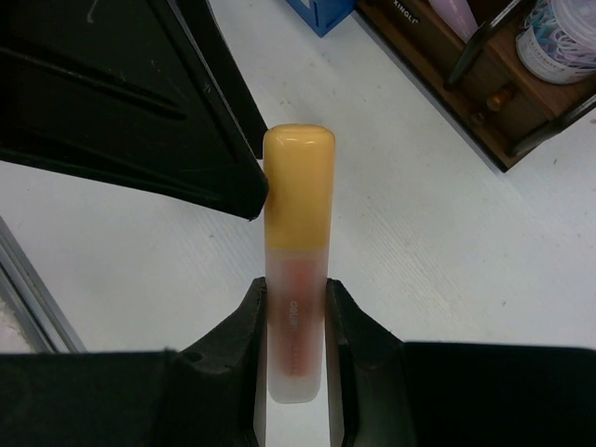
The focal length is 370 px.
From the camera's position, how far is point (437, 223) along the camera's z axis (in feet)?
1.04

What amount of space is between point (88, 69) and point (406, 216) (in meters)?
0.28

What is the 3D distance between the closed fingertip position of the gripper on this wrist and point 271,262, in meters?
0.02

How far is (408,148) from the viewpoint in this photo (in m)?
0.33

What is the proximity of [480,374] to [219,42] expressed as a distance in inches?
6.69

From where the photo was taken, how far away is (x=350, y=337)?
85mm

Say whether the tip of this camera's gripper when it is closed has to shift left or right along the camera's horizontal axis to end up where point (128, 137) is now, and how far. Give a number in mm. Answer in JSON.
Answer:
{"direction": "left", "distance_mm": 44}

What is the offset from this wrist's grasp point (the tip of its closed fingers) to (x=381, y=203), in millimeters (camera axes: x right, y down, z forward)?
(72, -43, 176)

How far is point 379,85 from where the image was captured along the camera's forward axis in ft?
1.09

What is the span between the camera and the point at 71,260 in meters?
0.35

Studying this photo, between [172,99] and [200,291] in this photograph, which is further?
[200,291]

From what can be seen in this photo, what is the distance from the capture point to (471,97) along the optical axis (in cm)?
29.4

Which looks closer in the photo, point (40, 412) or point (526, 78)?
point (40, 412)

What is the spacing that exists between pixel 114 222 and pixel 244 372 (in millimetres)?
326

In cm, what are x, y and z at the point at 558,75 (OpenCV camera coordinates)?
(15.7, -9.2, 22.2)

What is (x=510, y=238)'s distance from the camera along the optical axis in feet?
1.02

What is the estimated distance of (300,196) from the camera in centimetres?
11.8

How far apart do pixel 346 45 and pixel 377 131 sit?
8.7 cm

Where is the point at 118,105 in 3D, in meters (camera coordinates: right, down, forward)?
(-0.046, -0.030, 0.092)

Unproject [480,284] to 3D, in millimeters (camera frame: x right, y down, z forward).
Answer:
(152, 50, 311)

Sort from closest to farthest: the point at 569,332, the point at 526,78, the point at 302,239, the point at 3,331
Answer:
the point at 302,239 < the point at 526,78 < the point at 569,332 < the point at 3,331

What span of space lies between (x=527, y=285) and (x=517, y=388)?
32.6 cm

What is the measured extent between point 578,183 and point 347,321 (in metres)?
0.31

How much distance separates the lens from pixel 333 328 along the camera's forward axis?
0.11 m

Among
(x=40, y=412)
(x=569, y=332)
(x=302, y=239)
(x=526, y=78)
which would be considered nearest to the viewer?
(x=40, y=412)

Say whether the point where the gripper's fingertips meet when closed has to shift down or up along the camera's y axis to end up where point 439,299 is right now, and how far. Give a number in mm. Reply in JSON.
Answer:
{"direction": "down", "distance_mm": 40}

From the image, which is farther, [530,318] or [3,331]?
[3,331]
